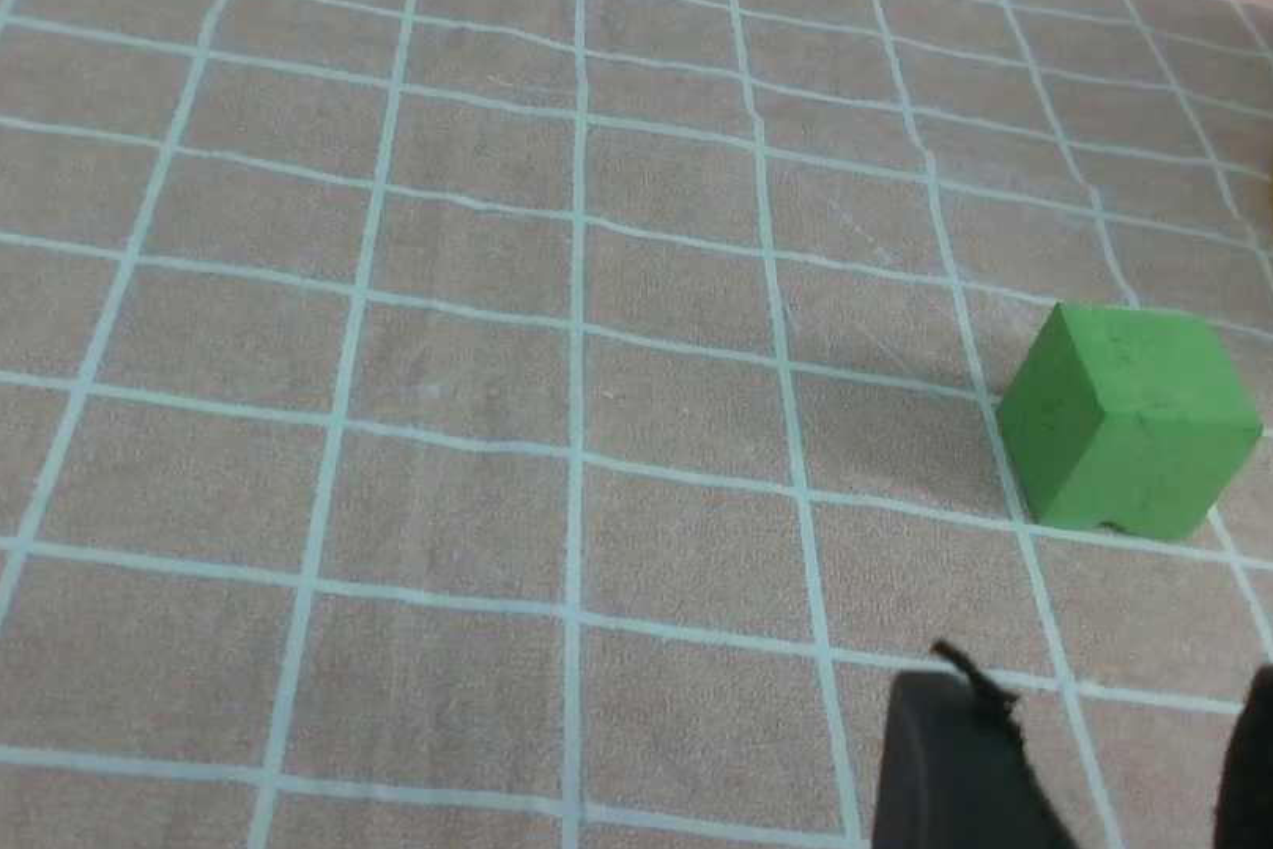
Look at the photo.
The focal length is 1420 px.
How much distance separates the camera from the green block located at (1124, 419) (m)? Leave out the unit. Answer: 0.279
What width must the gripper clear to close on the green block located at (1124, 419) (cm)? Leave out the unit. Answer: 5.6
